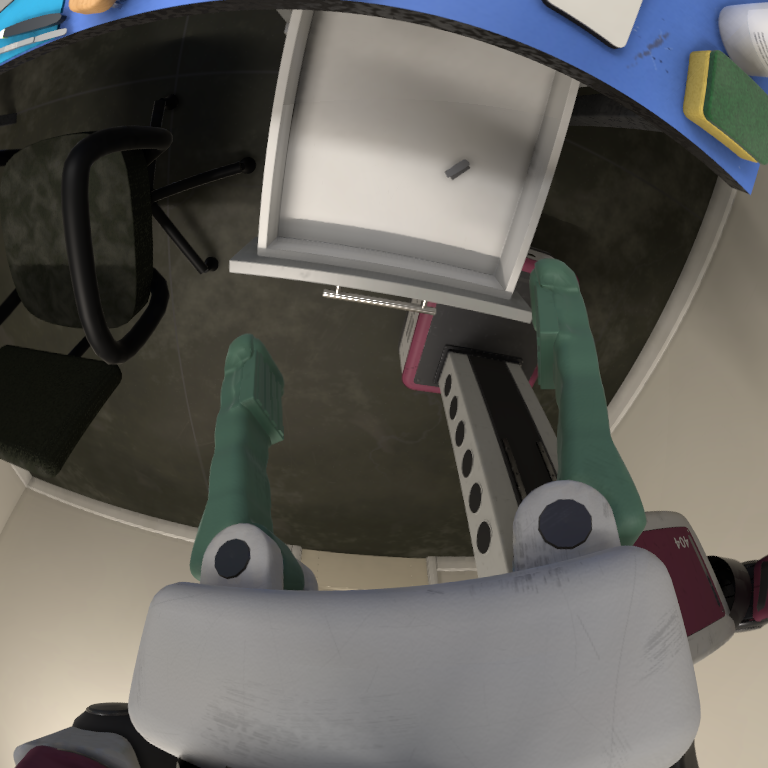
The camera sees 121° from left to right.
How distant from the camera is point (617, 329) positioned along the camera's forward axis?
1.138m

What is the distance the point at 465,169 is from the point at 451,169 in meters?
0.022

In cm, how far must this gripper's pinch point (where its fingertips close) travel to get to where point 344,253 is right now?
37.0

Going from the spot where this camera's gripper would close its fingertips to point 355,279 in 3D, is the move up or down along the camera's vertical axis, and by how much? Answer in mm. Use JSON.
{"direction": "up", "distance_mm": 109}

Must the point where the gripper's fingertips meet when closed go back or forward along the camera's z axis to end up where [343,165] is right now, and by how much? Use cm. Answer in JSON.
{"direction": "forward", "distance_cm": 28.9}

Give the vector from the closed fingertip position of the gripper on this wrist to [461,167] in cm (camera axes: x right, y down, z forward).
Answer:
(9.9, -26.7, 28.5)

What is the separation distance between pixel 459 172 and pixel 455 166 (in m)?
0.013

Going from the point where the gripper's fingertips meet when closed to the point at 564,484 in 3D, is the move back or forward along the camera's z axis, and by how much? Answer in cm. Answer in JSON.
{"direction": "back", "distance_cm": 7.7}

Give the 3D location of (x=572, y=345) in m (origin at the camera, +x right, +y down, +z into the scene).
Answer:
(0.049, -0.010, 0.085)

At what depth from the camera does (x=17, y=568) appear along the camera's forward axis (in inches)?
47.85

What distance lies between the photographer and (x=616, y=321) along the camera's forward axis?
44.01 inches

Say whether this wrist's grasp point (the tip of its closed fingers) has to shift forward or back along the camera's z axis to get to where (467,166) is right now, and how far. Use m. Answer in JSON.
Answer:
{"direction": "forward", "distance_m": 0.289}

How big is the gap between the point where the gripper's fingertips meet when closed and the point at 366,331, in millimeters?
1017

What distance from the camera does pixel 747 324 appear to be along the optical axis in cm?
70.6

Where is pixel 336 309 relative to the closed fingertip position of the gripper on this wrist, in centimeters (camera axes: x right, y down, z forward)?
(-15.0, -20.6, 95.4)

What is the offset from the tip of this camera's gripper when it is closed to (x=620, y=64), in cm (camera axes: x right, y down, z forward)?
(16.0, -20.0, 0.8)

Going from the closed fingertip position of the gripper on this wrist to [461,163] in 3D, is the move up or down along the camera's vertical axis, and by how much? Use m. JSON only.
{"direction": "up", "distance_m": 0.272}

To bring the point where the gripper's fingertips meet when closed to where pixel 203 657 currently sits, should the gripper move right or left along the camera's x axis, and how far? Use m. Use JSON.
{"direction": "left", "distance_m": 0.031}

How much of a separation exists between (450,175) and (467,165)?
2.8cm

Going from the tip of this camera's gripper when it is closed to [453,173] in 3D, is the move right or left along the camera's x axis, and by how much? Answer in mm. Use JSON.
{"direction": "right", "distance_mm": 89}
